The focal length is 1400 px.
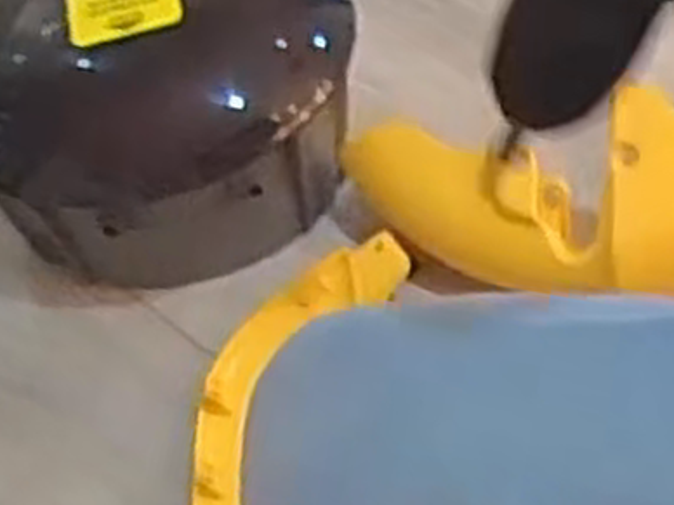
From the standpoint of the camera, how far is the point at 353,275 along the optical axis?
3.212 ft

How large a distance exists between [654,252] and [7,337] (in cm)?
47.0

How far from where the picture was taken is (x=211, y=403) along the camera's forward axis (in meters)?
0.964

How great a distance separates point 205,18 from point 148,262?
18.4 centimetres

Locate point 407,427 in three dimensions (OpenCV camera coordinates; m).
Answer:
(0.020, 0.049, 0.390)

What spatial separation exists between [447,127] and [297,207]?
187mm

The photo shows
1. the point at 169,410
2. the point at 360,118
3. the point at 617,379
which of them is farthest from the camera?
the point at 360,118

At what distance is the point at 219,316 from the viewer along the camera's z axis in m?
1.023

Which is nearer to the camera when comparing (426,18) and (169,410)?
(169,410)

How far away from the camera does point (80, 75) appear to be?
102.7 cm

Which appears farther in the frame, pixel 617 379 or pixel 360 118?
pixel 360 118

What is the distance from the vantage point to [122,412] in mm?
992

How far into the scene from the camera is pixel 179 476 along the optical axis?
0.957 m

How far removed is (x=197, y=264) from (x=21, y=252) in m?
0.152

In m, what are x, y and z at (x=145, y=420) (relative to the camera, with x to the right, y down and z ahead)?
(-0.132, 0.116, 0.985)

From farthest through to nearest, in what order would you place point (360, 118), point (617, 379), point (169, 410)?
1. point (360, 118)
2. point (169, 410)
3. point (617, 379)

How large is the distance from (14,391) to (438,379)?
66.4 cm

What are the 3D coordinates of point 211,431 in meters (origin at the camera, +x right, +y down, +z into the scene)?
(-0.084, 0.120, 0.958)

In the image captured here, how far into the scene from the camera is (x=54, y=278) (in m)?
1.076

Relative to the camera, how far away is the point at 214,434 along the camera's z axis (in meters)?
0.957

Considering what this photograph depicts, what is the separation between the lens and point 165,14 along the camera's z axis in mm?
966

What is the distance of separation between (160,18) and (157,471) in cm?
30.9

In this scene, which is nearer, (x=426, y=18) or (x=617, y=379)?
(x=617, y=379)
